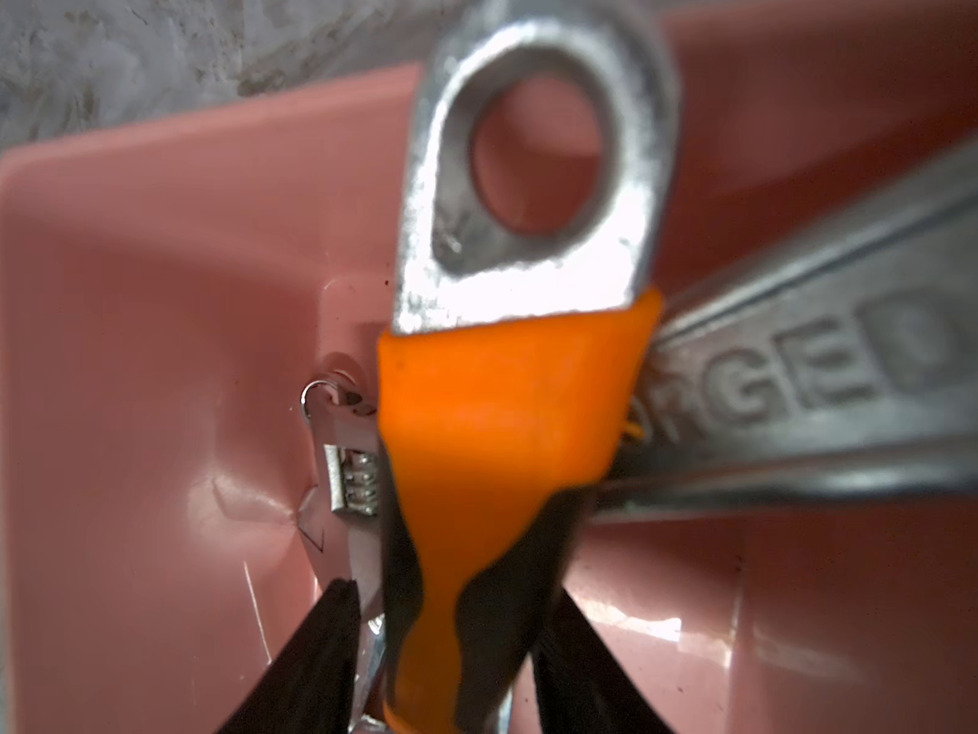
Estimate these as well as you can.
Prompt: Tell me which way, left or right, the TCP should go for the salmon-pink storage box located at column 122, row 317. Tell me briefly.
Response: Pretty sure it's left.

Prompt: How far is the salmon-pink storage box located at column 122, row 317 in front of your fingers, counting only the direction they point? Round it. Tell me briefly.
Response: I'd say 0.02m.

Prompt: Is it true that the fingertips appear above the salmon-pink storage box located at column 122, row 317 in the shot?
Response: No.

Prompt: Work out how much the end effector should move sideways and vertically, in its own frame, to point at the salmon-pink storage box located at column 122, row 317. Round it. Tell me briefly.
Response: You'd move 0.07m left and 0.06m up.

